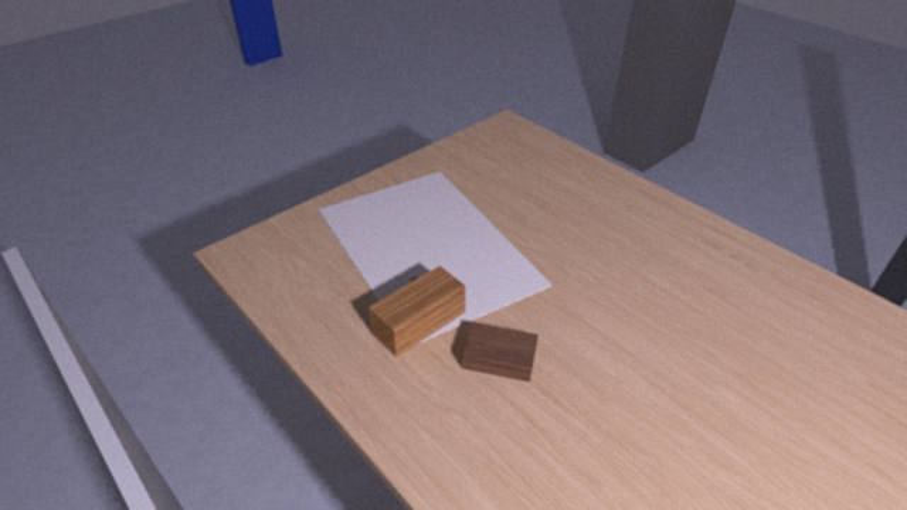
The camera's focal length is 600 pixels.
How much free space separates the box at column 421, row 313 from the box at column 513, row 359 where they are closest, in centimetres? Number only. 4.4
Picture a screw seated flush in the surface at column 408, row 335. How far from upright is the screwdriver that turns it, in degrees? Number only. 90
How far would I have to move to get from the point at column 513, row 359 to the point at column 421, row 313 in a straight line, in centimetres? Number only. 15.6
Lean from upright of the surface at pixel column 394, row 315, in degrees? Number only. 90
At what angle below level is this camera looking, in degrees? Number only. 42
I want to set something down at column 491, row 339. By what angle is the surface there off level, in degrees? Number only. 0
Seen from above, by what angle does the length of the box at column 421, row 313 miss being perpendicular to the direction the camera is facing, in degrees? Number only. 42
